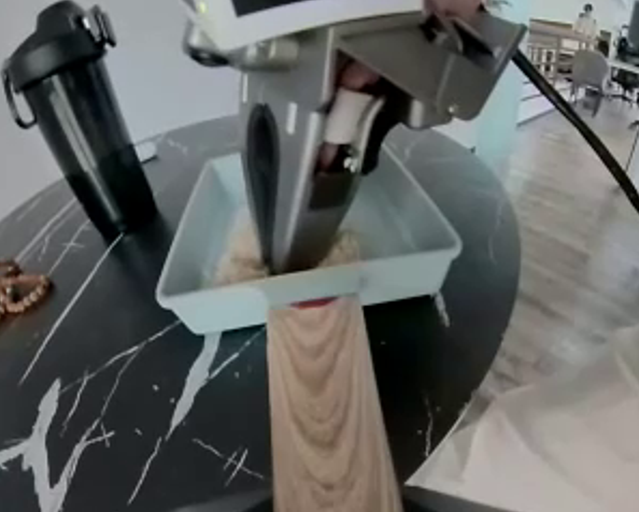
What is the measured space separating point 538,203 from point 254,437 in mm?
1706

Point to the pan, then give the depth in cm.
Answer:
[407,242], 21.4 cm

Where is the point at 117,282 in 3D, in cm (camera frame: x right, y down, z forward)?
(-16.2, 1.6, 23.9)

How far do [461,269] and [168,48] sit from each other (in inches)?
36.79

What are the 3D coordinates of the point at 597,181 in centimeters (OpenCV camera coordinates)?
(158.1, -50.5, 155.0)

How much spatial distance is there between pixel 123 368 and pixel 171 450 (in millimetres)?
68

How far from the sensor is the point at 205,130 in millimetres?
597

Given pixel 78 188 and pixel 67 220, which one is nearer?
pixel 78 188

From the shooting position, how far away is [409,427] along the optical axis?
0.120 m

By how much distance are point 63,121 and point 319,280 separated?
271 millimetres

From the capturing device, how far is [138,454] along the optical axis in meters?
0.123

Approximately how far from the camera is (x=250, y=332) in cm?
17.7

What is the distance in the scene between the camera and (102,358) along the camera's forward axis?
0.577ft

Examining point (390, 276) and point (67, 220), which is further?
point (67, 220)

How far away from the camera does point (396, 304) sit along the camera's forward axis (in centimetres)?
17.8

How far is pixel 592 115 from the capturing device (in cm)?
258.4

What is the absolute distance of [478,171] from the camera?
309 millimetres

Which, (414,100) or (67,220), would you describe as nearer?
(414,100)
